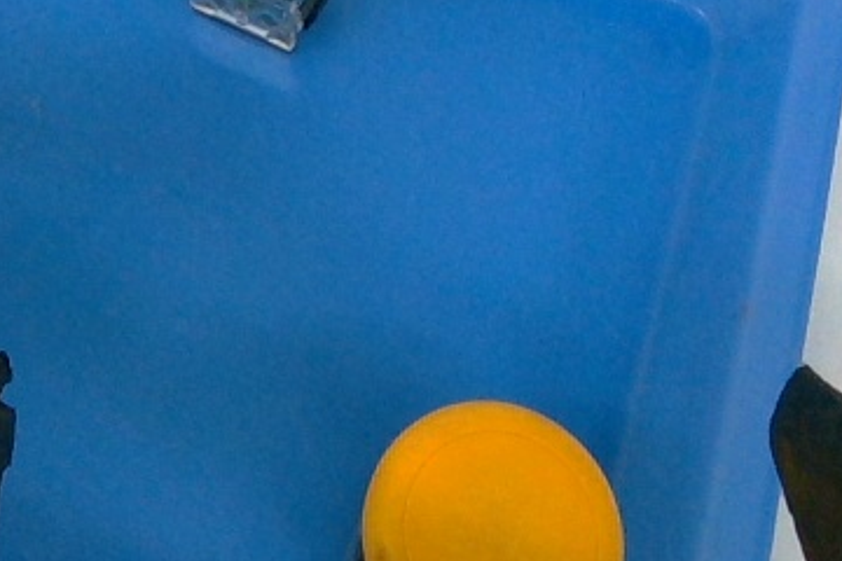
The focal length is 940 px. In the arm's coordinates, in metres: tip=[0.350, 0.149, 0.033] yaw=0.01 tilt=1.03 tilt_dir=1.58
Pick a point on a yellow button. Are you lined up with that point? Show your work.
Yellow button: at (487, 541)
Going straight down, the gripper lands at: (365, 491)
Gap right in the image ≈ 0.019 m
Gap up in the image ≈ -0.007 m
Image right, in the arm's axes = (cos(yaw), sin(yaw)) = (cos(0.01), sin(0.01)) = (1.000, 0.010)
Image up, in the arm's axes = (-sin(yaw), cos(yaw)) = (-0.010, 1.000)
Move = gap right × image right + gap up × image up = 0.019 × (1.000, 0.010) + (-0.007) × (-0.010, 1.000) = (0.019, -0.007) m
Goal = tip + move = (0.350, 0.149) + (0.019, -0.007) = (0.369, 0.142) m
Distance to move = √(0.019² + (-0.007)²) = 0.02025 m
Lined up (within 0.02 m)? 0.02025 ≥ 0.02, so no
